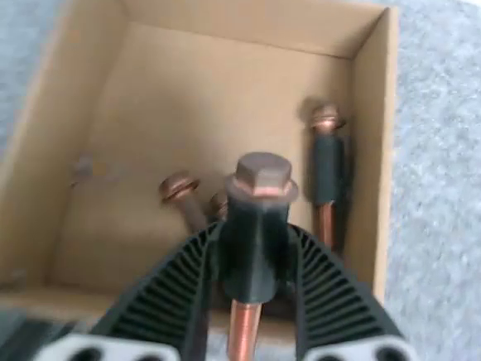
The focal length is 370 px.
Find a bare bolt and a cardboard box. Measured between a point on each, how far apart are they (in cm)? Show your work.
Bare bolt: at (177, 189), depth: about 18.0 cm
Cardboard box: at (171, 70), depth: about 21.7 cm
Difference in the image plane: about 6.7 cm
Depth difference = 21.7 - 18.0 = 3.7 cm
Distance = sqrt(difference in the image plane^2 + depth difference^2) = sqrt(6.7^2 + 3.7^2) = 7.7 cm
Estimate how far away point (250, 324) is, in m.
0.120
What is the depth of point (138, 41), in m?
0.219
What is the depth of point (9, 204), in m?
0.144
